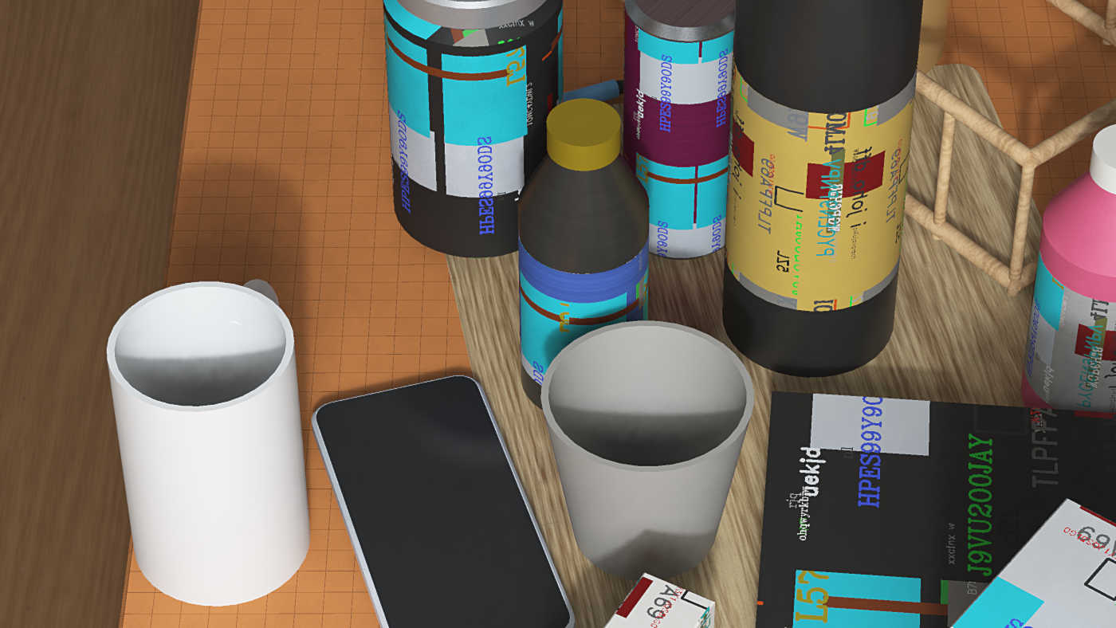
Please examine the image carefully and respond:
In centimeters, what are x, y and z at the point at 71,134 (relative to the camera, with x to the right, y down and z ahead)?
(-38.8, -14.3, 262.0)

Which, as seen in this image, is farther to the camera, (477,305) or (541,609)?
(477,305)

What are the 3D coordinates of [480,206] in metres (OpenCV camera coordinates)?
(-0.034, -0.047, 1.454)

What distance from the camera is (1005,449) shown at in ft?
4.442

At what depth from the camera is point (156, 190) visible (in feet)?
8.432

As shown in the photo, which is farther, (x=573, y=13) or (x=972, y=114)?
(x=573, y=13)

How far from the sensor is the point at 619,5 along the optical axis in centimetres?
161.6

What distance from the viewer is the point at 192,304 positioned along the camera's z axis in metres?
1.314

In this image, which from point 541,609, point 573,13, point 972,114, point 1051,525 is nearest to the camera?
point 1051,525

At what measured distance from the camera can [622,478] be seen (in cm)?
128.5

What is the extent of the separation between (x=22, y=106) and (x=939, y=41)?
1.236 metres

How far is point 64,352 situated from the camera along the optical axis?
8.005ft

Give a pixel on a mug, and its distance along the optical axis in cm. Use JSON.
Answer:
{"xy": [211, 459], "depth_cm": 127.6}

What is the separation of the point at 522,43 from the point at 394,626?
10.21 inches

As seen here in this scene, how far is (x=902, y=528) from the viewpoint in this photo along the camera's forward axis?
132.2 centimetres

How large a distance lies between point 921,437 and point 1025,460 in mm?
44

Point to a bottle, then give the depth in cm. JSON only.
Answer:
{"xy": [579, 238], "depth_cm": 133.8}

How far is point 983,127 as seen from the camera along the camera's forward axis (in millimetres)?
1423

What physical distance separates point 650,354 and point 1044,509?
172 mm
